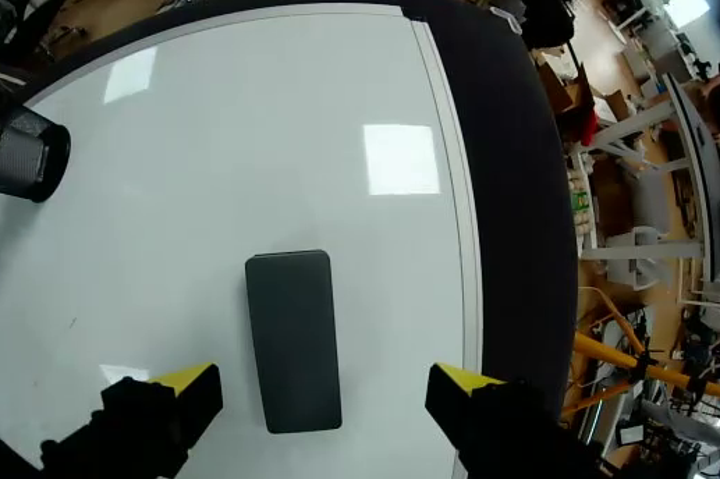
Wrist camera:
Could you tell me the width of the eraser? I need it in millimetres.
46

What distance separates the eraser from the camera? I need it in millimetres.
159

